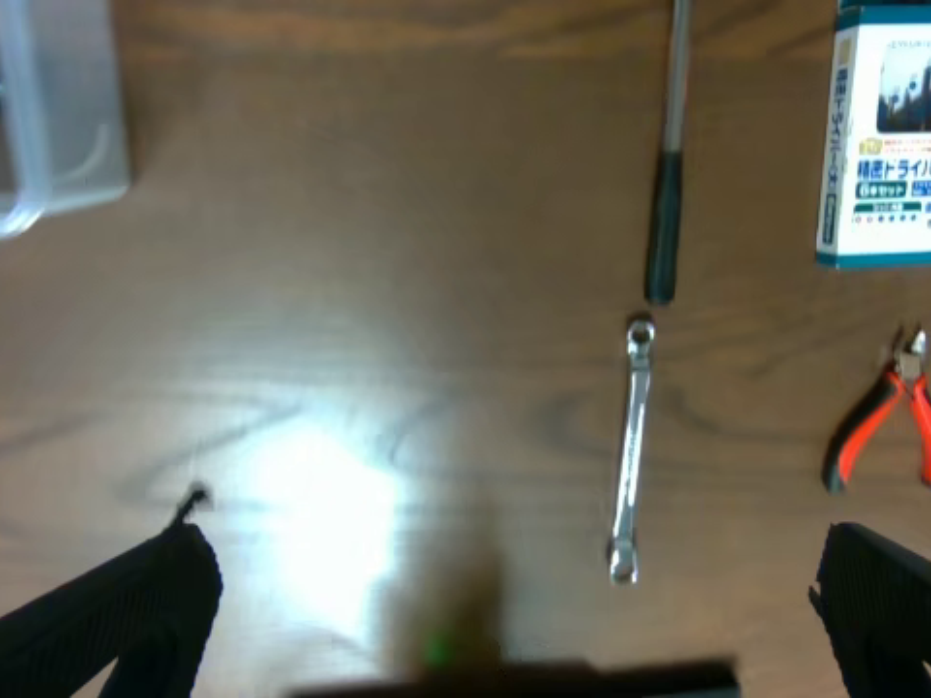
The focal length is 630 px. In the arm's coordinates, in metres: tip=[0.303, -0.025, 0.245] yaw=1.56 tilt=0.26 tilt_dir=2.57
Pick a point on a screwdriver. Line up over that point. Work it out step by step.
Screwdriver: at (666, 206)
Going straight down, the gripper lands at: (449, 311)
Offset right in the image ~ 0.115 m
Offset up in the image ~ 0.057 m
Image right, in the arm's axes = (cos(yaw), sin(yaw)) = (cos(1.56), sin(1.56)) = (0.011, 1.000)
Image up, in the arm's axes = (-sin(yaw), cos(yaw)) = (-1.000, 0.011)
Move = offset right * image right + offset up * image up = 0.115 * (0.011, 1.000) + 0.057 * (-1.000, 0.011) = (-0.056, 0.116) m
Goal = tip + move = (0.303, -0.025) + (-0.056, 0.116) = (0.247, 0.091) m
Length of the move = sqrt((-0.056)**2 + 0.116**2) = 0.129 m
Lined up before the move (within 0.02 m)? 0.129 >= 0.02, so no
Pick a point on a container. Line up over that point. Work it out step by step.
Container: at (49, 163)
Going straight down, the gripper lands at: (449, 311)
Offset right in the image ~ -0.143 m
Offset up in the image ~ 0.070 m
Image right, in the arm's axes = (cos(yaw), sin(yaw)) = (cos(1.56), sin(1.56)) = (0.011, 1.000)
Image up, in the arm's axes = (-sin(yaw), cos(yaw)) = (-1.000, 0.011)
Move = offset right * image right + offset up * image up = -0.143 * (0.011, 1.000) + 0.070 * (-1.000, 0.011) = (-0.072, -0.142) m
Goal = tip + move = (0.303, -0.025) + (-0.072, -0.142) = (0.231, -0.167) m
Length of the move = sqrt((-0.072)**2 + (-0.142)**2) = 0.159 m
Lined up before the move (within 0.02 m)? 0.159 >= 0.02, so no
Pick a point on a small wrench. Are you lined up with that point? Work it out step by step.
Small wrench: at (641, 336)
Going straight down, the gripper lands at: (449, 311)
Offset right in the image ~ 0.108 m
Offset up in the image ~ -0.015 m
Image right, in the arm's axes = (cos(yaw), sin(yaw)) = (cos(1.56), sin(1.56)) = (0.011, 1.000)
Image up, in the arm's axes = (-sin(yaw), cos(yaw)) = (-1.000, 0.011)
Move = offset right * image right + offset up * image up = 0.108 * (0.011, 1.000) + (-0.015) * (-1.000, 0.011) = (0.016, 0.108) m
Goal = tip + move = (0.303, -0.025) + (0.016, 0.108) = (0.319, 0.083) m
Length of the move = sqrt(0.016**2 + 0.108**2) = 0.109 m
Lined up (within 0.02 m)? 0.109 >= 0.02, so no
